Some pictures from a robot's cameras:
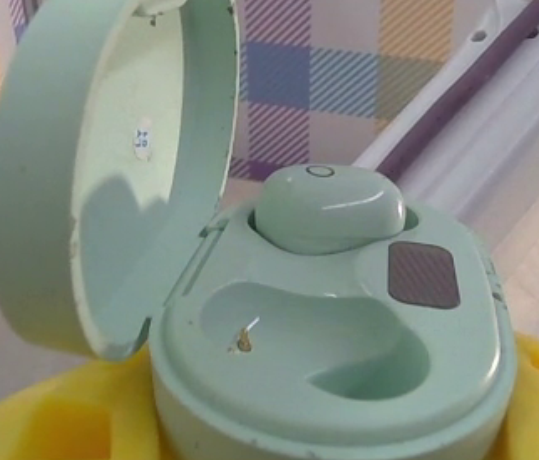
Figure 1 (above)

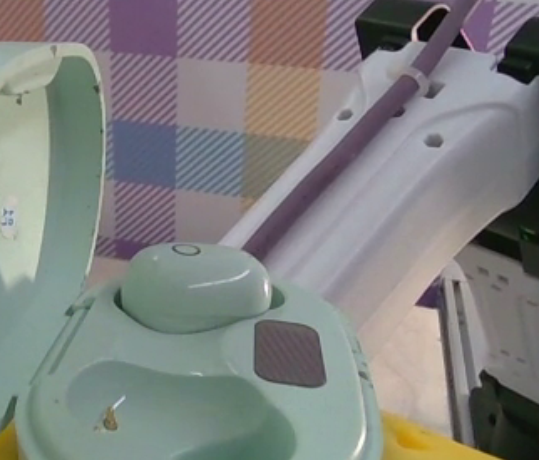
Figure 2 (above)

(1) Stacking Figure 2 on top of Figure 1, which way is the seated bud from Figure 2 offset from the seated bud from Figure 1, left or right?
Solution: left
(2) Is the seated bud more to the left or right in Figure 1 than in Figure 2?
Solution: right
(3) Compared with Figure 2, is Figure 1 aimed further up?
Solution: no
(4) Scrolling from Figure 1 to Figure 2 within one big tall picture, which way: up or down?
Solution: up
